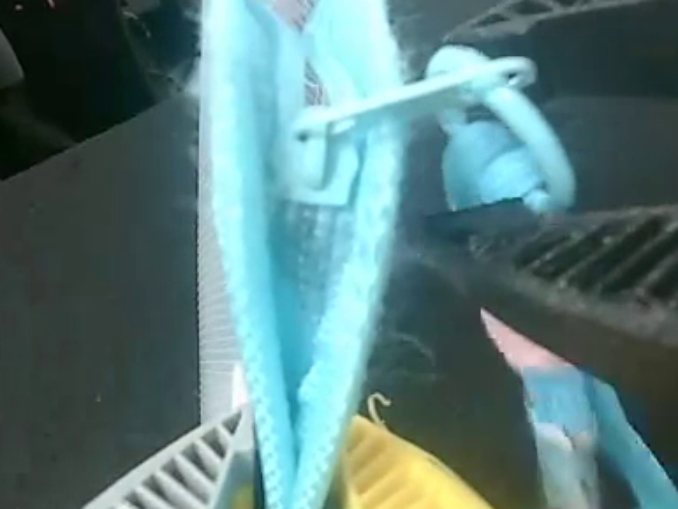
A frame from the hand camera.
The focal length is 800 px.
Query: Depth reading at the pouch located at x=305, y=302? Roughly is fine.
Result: Approx. 114 mm
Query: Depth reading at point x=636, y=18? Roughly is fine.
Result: Approx. 121 mm
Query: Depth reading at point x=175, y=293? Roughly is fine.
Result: Approx. 366 mm
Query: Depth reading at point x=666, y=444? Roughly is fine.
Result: Approx. 265 mm
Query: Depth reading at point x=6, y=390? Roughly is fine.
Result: Approx. 350 mm
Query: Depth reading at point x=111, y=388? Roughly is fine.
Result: Approx. 337 mm
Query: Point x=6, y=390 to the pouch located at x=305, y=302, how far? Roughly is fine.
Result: Approx. 279 mm
